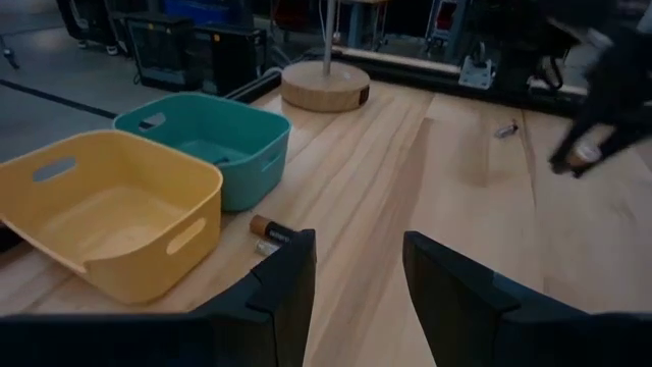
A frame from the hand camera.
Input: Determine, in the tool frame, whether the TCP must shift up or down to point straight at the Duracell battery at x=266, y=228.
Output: To aim directly at the Duracell battery at x=266, y=228, the end effector must shift, in its own frame, down.
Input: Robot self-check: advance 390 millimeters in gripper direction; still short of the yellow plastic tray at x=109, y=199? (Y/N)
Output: N.
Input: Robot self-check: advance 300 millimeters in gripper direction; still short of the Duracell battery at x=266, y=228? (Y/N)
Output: N.
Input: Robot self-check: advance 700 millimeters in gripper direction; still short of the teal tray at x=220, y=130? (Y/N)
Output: N.
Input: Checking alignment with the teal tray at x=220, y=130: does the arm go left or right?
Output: I'm going with left.
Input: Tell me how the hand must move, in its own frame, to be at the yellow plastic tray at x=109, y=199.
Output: Shift 0.211 meters left, 0.058 meters down and 0.181 meters forward.
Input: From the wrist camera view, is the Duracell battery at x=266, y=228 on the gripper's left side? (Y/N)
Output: Y.
